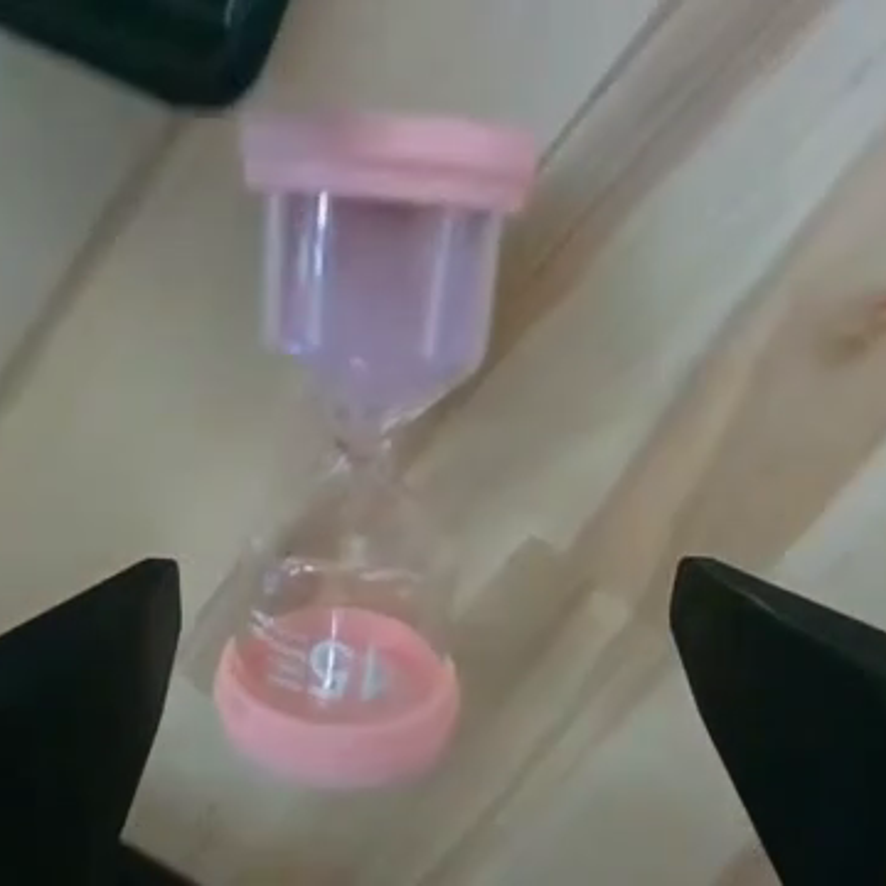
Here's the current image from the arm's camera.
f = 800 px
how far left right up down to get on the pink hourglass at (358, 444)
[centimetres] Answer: left 1 centimetre, up 0 centimetres
